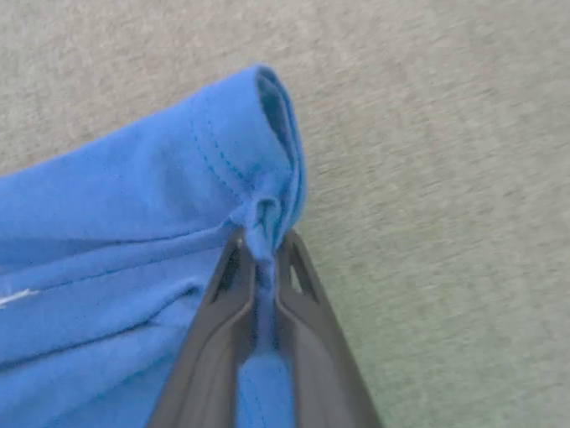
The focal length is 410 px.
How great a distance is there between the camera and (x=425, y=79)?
131 millimetres

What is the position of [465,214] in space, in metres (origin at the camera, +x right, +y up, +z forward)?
(0.054, 0.000, 0.126)

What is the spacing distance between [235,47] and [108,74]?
44 millimetres

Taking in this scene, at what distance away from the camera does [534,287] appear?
0.12 meters

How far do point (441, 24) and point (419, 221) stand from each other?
0.214ft

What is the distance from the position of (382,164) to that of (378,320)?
4.6cm

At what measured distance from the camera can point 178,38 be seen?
135 mm

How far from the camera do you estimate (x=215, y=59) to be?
13.3cm

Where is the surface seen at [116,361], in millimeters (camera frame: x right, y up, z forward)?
(-46, -40, 113)

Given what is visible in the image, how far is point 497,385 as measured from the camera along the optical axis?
4.86 inches

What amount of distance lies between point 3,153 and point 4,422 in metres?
0.08

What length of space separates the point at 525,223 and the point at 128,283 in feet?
0.39

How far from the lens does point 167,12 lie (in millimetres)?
136

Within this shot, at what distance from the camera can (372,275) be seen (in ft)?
0.41

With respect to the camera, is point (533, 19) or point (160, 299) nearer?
point (160, 299)

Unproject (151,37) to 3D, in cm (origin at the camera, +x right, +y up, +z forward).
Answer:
(-4.6, 6.0, 13.5)

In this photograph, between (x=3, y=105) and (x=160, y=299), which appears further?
(x=3, y=105)

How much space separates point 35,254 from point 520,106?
0.15m

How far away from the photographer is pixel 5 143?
133 mm

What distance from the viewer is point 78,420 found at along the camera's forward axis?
0.12 meters
